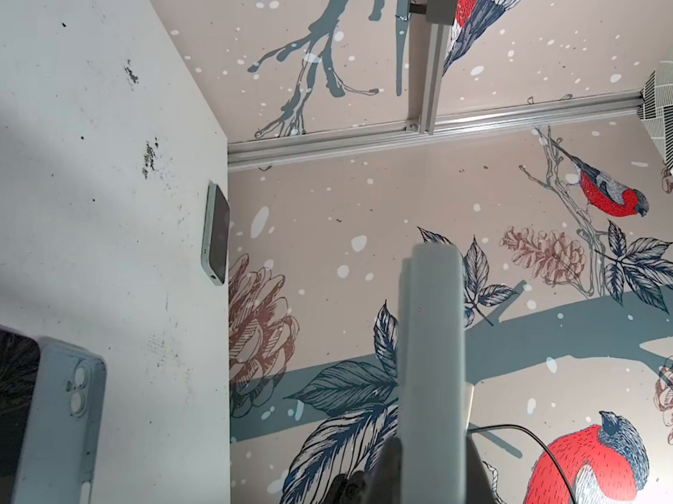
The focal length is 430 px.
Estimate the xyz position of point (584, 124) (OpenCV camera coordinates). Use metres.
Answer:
(0.576, -0.276, 0.893)

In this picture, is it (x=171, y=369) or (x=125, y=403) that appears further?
(x=171, y=369)

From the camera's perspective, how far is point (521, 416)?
71.5 cm

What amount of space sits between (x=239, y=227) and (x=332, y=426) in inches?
15.67

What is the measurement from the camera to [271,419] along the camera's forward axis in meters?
0.791

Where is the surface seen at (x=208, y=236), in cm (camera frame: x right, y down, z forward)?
(-18.7, -2.6, 71.9)

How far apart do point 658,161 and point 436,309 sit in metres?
1.039

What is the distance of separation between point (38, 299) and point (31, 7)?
0.220m

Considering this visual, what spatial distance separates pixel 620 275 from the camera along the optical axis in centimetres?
75.7

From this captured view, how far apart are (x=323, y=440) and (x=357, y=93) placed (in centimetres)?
58.9

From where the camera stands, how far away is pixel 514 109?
0.900 m

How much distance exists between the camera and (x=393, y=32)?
0.714 m

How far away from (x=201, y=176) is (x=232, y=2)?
0.829ft

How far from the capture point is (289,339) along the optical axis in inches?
32.57

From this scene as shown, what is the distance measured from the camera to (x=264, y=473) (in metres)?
0.767

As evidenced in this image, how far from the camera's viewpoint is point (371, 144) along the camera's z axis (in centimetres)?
93.4

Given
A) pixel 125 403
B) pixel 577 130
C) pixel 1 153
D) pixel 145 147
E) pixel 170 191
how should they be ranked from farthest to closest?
pixel 577 130 > pixel 170 191 > pixel 145 147 > pixel 125 403 > pixel 1 153

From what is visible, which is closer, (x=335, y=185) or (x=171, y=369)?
(x=171, y=369)

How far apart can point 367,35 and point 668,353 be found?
2.483ft

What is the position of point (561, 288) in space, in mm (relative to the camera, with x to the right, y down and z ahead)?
(431, 66, 769)

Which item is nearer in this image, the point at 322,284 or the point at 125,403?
the point at 125,403

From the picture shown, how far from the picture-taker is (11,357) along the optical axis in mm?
329

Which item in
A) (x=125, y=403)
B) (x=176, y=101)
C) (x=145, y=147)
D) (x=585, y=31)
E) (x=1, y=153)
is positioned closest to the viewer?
(x=1, y=153)
